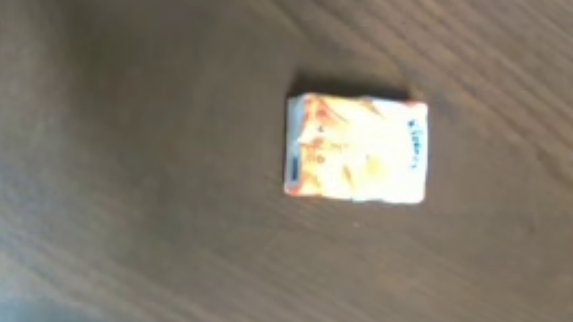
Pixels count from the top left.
> Please estimate how far pixel x=292, y=51 lies from pixel x=283, y=301. Give it in millimeters.
137 millimetres
> From this vantage point, how far off is pixel x=395, y=124, in millimeters?
387 millimetres
> Of the two, pixel x=276, y=47 and pixel x=60, y=307, which one is farther back?
pixel x=276, y=47
